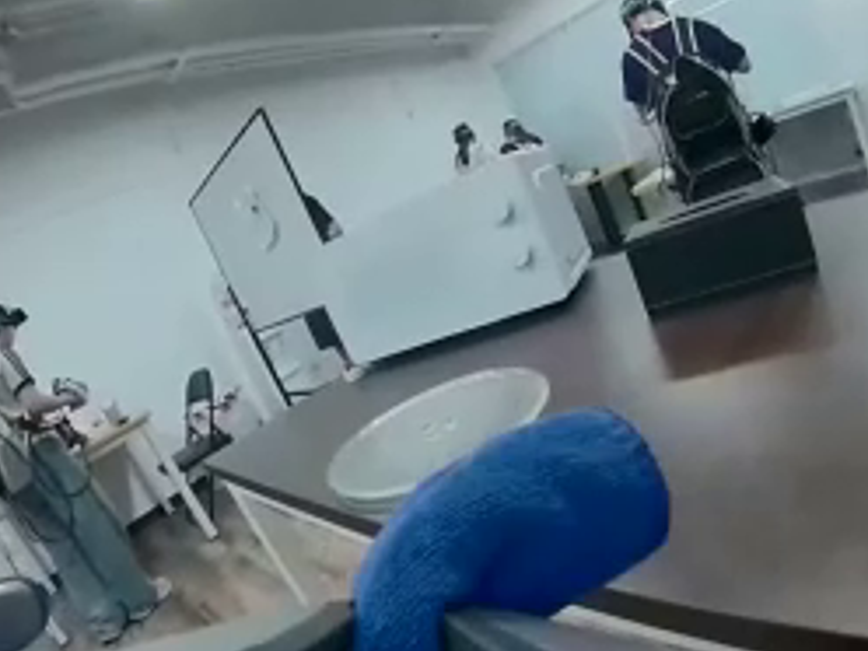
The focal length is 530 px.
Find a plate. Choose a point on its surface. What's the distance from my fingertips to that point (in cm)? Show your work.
Where the fingertips would meet: pixel (367, 596), depth ≈ 10.7 cm
Plate: pixel (439, 435), depth ≈ 54.8 cm
Ahead = object depth − fingertip depth = 54.8 − 10.7 = 44.1 cm
Right of the fingertips ≈ 4.8 cm
Down from the fingertips ≈ 3.9 cm
Total distance = √(ahead² + right² + down²) = √(44.1² + 4.8² + 3.9²) = 44.5 cm
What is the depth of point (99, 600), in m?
2.009
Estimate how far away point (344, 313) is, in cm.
101.5
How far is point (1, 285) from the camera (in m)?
2.861
